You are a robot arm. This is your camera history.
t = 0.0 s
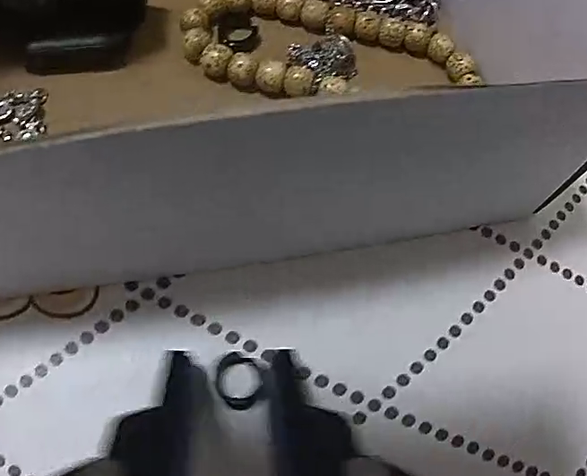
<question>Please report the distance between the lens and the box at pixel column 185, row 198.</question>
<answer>9.7 centimetres.</answer>
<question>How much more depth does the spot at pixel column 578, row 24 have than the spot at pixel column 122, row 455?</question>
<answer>2.7 centimetres.</answer>
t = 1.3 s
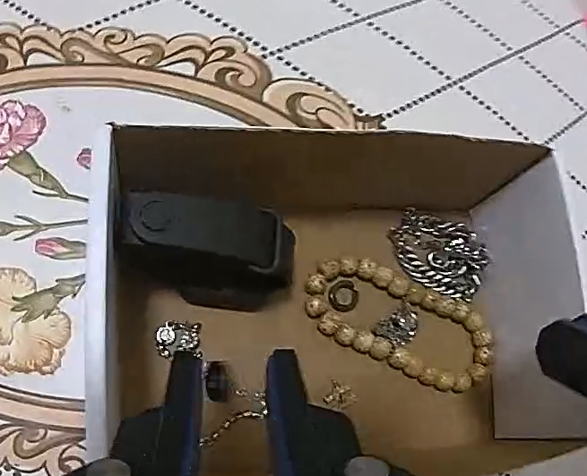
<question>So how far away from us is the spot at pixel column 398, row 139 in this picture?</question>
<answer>19.2 centimetres.</answer>
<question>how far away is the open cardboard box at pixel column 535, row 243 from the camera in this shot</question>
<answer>22.1 centimetres.</answer>
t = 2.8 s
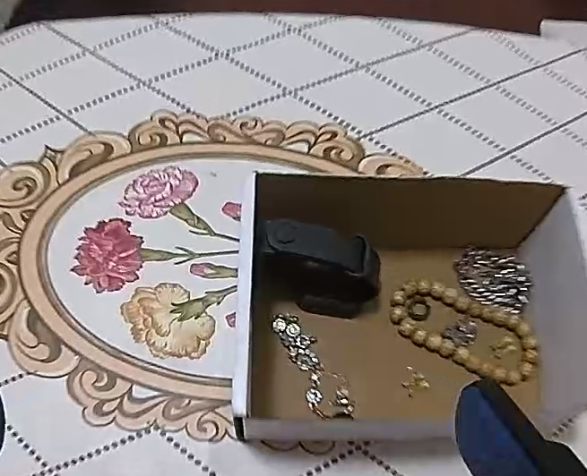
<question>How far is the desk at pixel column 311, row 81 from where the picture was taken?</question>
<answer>39.1 centimetres.</answer>
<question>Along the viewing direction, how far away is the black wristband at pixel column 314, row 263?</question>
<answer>27.0 centimetres.</answer>
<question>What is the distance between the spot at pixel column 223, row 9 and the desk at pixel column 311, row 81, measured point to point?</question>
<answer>79.9 centimetres.</answer>
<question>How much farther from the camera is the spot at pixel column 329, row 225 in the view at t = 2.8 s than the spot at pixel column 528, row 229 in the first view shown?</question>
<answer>14.9 centimetres.</answer>
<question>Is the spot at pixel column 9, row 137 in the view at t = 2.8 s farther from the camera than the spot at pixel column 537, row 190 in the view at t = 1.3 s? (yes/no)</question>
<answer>Yes.</answer>
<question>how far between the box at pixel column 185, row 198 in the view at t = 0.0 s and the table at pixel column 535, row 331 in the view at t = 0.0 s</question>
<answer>10.3 centimetres.</answer>
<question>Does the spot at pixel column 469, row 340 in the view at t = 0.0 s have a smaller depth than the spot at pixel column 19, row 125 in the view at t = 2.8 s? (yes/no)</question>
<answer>Yes.</answer>
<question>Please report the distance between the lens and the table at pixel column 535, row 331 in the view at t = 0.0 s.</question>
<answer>14.2 centimetres.</answer>
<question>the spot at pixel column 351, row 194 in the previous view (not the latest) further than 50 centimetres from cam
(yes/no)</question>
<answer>No.</answer>
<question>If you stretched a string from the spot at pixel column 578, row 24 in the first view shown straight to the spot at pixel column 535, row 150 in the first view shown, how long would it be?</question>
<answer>3.7 centimetres.</answer>
